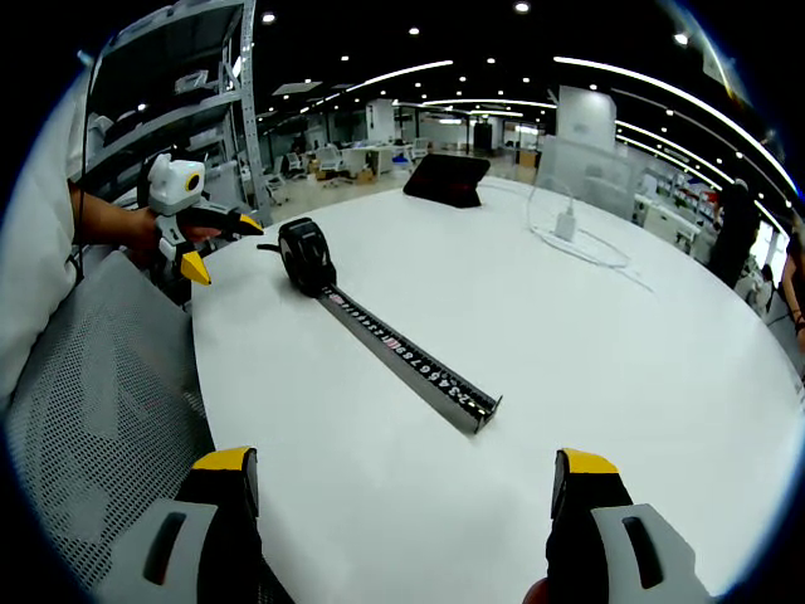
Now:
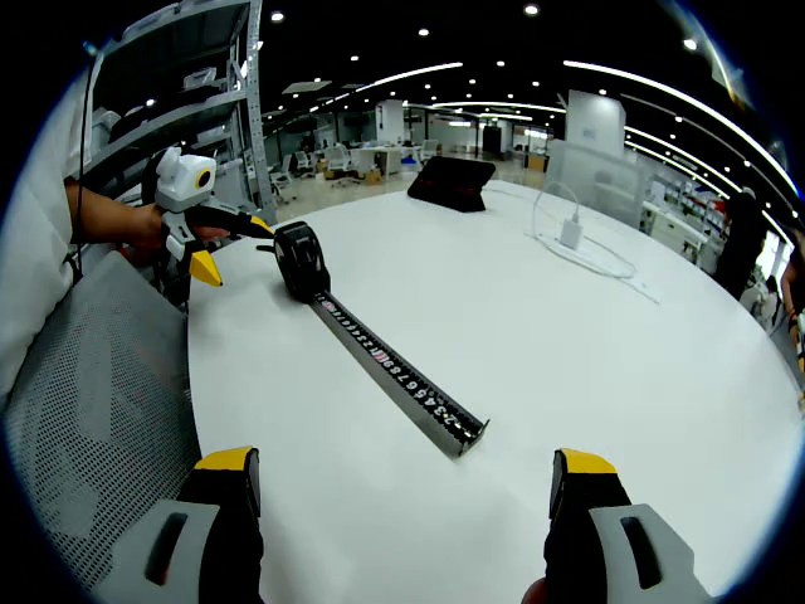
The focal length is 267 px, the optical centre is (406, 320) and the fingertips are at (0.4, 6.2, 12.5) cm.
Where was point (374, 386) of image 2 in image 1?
[386, 373]
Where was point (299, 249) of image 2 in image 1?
[306, 244]
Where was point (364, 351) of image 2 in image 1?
[376, 340]
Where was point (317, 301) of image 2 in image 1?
[324, 294]
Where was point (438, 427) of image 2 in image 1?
[453, 406]
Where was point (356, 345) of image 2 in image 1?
[367, 334]
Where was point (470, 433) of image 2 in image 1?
[484, 410]
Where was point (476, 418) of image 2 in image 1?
[489, 396]
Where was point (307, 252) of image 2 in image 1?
[314, 246]
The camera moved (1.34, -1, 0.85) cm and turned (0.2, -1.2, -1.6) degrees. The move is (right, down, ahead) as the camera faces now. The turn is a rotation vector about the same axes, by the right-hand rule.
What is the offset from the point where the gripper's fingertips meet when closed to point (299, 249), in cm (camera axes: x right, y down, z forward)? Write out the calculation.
Match in image 1: (306, 244)
Lens distortion: small
Without the rotation = (306, 244) rotated by (-0.2, 1.2, 1.6) degrees = (315, 243)
Parallax in x = 315 - 299 = 16 px
Pixels from centre = 315 - 406 = -91 px
Depth = (focal length * move right - pixels from centre * move ahead) / parallax = (267 * 1.34 - (-91) * 0.85) / 16 = (357.78 - (-77.35)) / 16 = 435.13 / 16 = 27.2 cm
Right of the camera ≈ -11.8 cm
Down from the camera ≈ -7.9 cm
Offset = (right, down, depth) - fingertips = (-11.8, -7.9, 27.2) - (0.4, 6.2, 12.5) = (-12.2, -14.1, 14.7) cm
If I closed now, would that point be between the fingertips? no
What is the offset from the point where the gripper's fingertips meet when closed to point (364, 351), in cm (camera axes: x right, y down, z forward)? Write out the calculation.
Match in image 1: (376, 340)
Lens distortion: small
Without the rotation = (376, 340) rotated by (-0.2, 1.2, 1.6) degrees = (381, 340)
Parallax in x = 381 - 364 = 17 px
Pixels from centre = 381 - 406 = -25 px
Depth = (focal length * move right - pixels from centre * move ahead) / parallax = (267 * 1.34 - (-25) * 0.85) / 17 = (357.78 - (-21.25)) / 17 = 379.03 / 17 = 22.3 cm
Right of the camera = (x - centre x) * depth / focal length = (364 - 406) * 22.3 / 267 = -3.5 cm
Down from the camera = (y - centre y) * depth / focal length = (351 - 320) * 22.3 / 267 = 2.6 cm
Offset = (right, down, depth) - fingertips = (-3.5, 2.6, 22.3) - (0.4, 6.2, 12.5) = (-3.9, -3.6, 9.8) cm
If I closed now, would that point be between the fingertips? no
